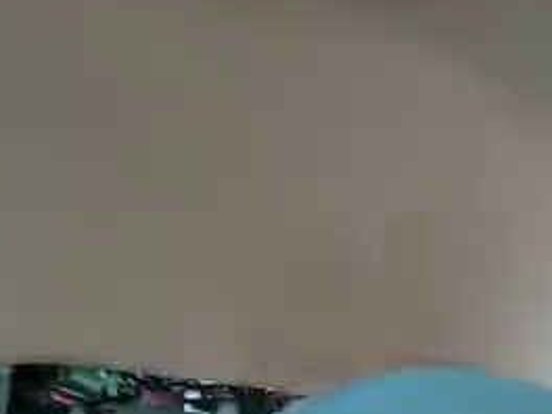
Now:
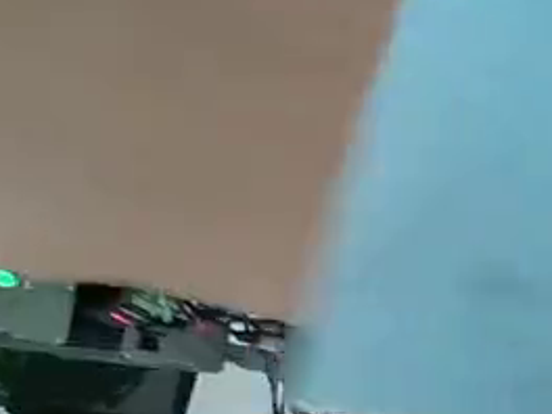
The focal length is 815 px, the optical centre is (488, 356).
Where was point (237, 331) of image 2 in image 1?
[192, 400]
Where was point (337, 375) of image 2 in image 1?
moved
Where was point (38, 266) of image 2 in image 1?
out of view
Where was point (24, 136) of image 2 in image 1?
out of view
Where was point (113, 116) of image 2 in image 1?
out of view
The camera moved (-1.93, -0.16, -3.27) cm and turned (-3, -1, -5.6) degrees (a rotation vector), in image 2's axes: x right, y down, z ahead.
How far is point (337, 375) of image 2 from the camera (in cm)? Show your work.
In image 1: it moved, so can't triangulate
Estimated depth ≈ 11.2 cm
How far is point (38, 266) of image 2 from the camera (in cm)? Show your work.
In image 1: out of view, so can't triangulate
Estimated depth ≈ 57.7 cm
